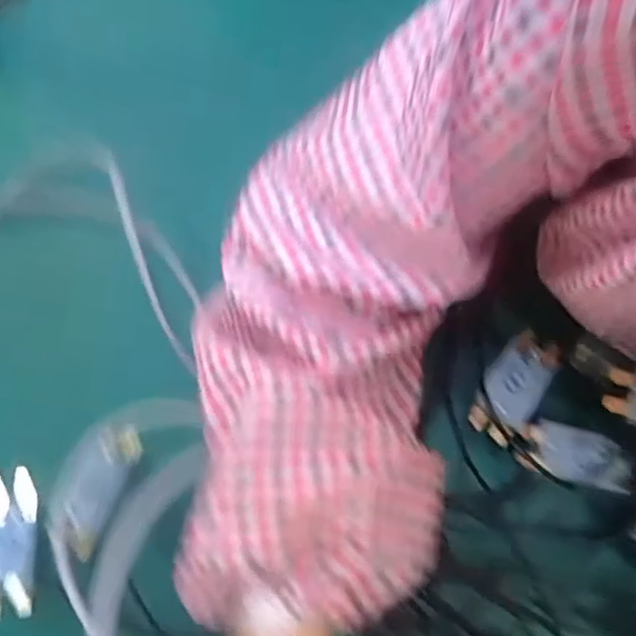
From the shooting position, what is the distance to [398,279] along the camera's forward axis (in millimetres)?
291

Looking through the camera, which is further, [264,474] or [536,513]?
[536,513]

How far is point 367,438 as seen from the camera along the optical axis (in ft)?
0.879

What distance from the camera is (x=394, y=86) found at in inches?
10.73

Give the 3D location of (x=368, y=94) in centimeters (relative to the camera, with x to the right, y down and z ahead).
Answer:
(2.3, -10.2, 27.7)

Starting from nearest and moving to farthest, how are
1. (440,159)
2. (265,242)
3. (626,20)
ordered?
(626,20) → (440,159) → (265,242)

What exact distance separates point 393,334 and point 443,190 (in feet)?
0.258

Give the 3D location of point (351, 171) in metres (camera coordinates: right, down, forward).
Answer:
(0.015, -0.067, 0.277)

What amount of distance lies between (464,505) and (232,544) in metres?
0.157

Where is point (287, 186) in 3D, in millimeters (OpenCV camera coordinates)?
(-16, -69, 321)

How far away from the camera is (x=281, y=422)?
257mm

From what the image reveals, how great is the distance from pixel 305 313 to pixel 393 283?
0.154ft

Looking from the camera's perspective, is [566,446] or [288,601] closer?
[288,601]

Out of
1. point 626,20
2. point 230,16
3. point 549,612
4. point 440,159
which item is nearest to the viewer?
point 626,20

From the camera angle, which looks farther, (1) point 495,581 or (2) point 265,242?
(1) point 495,581

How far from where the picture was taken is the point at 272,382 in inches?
10.17

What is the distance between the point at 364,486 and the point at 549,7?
18.9 centimetres

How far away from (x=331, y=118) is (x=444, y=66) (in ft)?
0.268

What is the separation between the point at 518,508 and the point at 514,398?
2.60 inches

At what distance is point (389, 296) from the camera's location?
0.939ft

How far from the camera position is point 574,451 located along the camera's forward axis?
318 mm

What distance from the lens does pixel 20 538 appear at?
13.64 inches

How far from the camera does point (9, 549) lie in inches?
13.37
